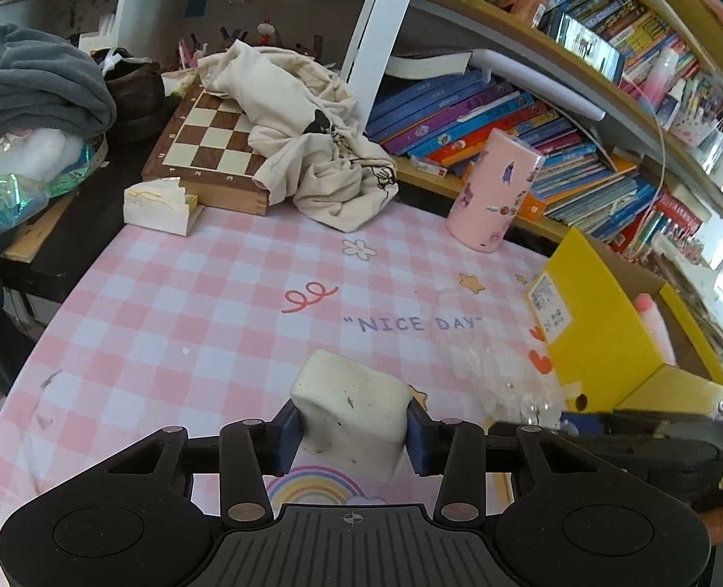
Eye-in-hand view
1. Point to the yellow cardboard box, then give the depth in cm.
606,336, 29.4 cm
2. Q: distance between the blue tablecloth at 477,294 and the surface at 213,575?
can't see any blue tablecloth
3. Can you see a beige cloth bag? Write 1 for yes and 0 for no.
1
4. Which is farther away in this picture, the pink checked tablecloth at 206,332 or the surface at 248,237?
the surface at 248,237
